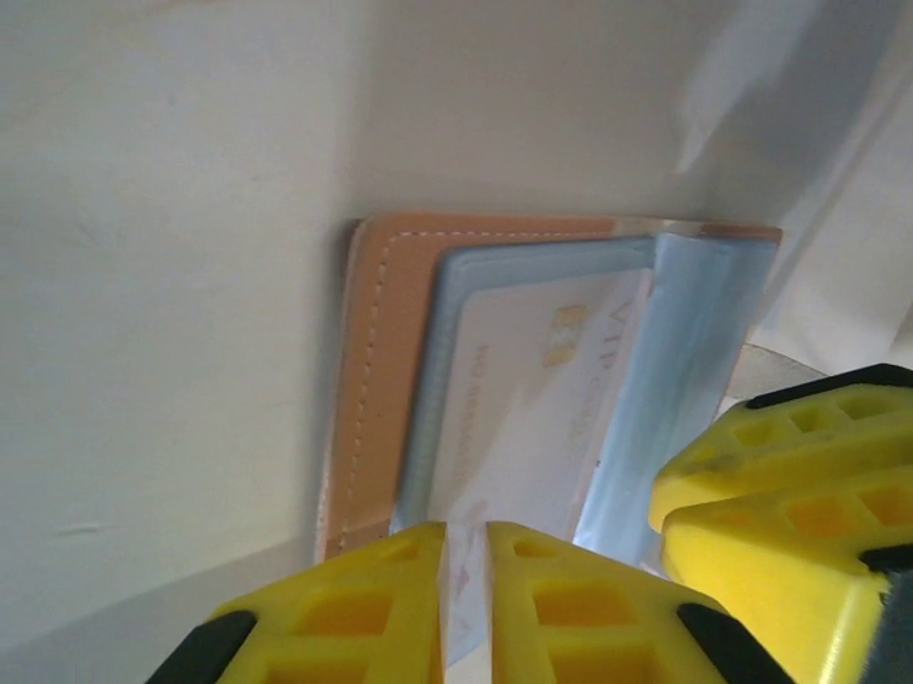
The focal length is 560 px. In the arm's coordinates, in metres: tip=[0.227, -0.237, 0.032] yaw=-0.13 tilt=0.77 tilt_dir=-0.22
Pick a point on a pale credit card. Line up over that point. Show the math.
Pale credit card: at (528, 413)
Going straight down, the gripper lands at: (433, 522)
Gap right in the picture: about 0.026 m
Gap up in the picture: about 0.009 m
Picture right, in the arm's axes = (cos(yaw), sin(yaw)) = (cos(-0.13), sin(-0.13)) = (0.992, -0.130)
Picture up, in the arm's axes = (-sin(yaw), cos(yaw)) = (0.130, 0.992)
Move = gap right * picture right + gap up * picture up = 0.026 * (0.992, -0.130) + 0.009 * (0.130, 0.992) = (0.027, 0.006) m
New position = tip + move = (0.227, -0.237) + (0.027, 0.006) = (0.254, -0.231) m
Distance to move = sqrt(0.027^2 + 0.006^2) = 0.028 m
Lined up already (within 0.02 m)? 0.028 >= 0.02, so no
